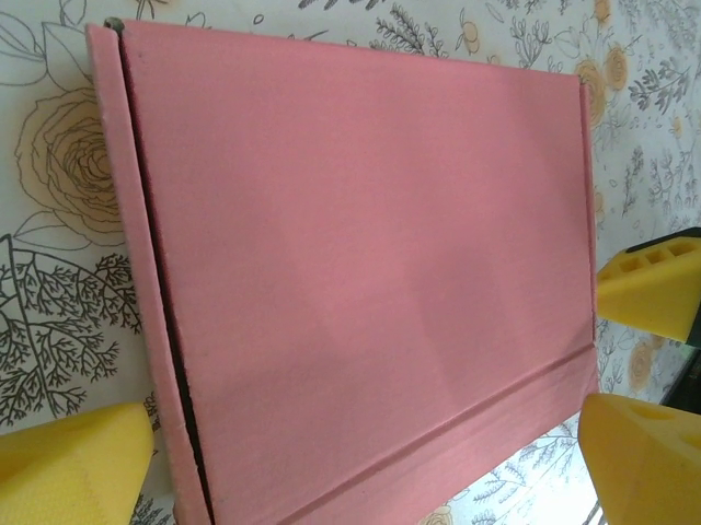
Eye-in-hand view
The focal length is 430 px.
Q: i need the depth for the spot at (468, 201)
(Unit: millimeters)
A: 155 millimeters
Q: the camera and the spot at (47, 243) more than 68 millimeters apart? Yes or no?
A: Yes
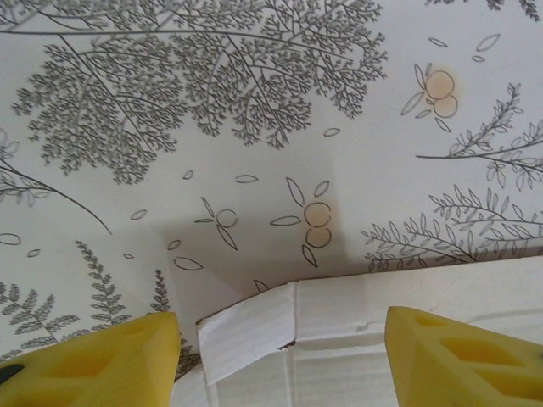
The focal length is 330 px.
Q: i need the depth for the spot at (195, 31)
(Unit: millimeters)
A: 106 millimeters
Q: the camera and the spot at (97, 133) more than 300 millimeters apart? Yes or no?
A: No
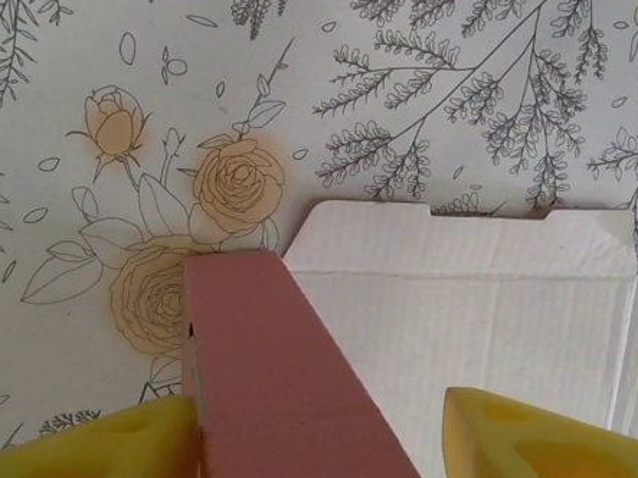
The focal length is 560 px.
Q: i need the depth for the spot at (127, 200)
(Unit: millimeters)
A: 163 millimeters
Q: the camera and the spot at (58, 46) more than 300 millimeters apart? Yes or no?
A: No
